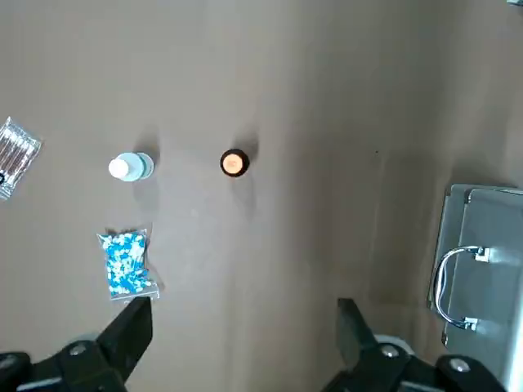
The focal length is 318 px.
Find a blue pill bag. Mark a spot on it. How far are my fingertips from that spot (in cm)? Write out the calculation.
Where the fingertips would meet: at (246, 303), depth ~ 15.6 cm
Blue pill bag: at (127, 263), depth ~ 57.7 cm
Ahead = object depth - fingertip depth = 57.7 - 15.6 = 42.1 cm
Right of the fingertips ~ -24.0 cm
Down from the fingertips ~ 6.4 cm
Straight-line distance = sqrt(ahead**2 + right**2 + down**2) = sqrt(42.1**2 + (-24.0)**2 + 6.4**2) = 48.9 cm
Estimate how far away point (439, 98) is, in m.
0.56
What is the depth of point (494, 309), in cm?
38.0
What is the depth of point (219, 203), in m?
0.57
